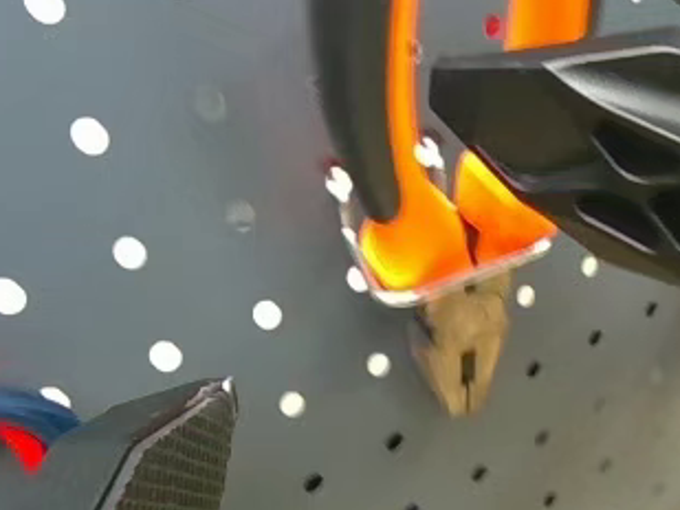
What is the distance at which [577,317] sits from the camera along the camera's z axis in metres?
0.238

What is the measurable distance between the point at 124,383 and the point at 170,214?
0.035m

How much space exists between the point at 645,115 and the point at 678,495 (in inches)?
9.20

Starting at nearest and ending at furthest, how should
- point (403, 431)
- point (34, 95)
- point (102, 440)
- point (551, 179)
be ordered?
point (102, 440)
point (551, 179)
point (34, 95)
point (403, 431)

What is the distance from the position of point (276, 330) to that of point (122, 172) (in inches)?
1.85

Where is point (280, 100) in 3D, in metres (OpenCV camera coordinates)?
(-0.011, -0.031, 0.182)

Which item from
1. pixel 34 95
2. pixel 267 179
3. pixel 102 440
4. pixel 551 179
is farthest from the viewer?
pixel 267 179

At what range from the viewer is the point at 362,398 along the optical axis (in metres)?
0.209

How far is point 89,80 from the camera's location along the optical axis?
165 millimetres

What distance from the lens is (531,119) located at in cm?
10.5

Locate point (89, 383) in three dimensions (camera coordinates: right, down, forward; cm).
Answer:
(-4.9, 2.5, 17.7)

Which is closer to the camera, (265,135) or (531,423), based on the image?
(265,135)

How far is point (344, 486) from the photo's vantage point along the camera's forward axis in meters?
0.214

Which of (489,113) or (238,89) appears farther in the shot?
(238,89)

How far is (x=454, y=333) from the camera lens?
19.2 centimetres

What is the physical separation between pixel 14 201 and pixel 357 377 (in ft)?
0.275

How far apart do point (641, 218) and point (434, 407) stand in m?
0.128

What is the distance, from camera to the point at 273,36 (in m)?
0.178

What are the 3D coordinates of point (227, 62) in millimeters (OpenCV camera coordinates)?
(-21, -37, 175)

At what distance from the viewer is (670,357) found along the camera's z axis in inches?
10.38

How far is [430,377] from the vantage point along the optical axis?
20.9cm

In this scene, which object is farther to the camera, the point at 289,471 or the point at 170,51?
the point at 289,471

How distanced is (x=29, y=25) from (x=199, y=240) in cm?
4.9
